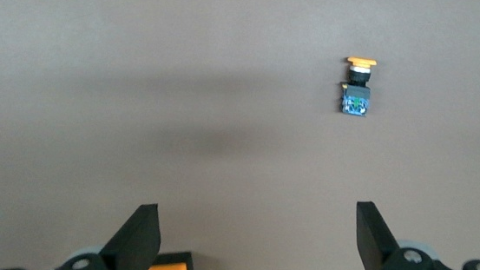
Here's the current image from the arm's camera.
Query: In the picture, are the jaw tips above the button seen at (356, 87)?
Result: No.
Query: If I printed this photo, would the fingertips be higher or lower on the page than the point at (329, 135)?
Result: The fingertips are lower in the photo.
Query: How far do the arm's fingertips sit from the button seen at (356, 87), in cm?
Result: Estimated at 31.8 centimetres.
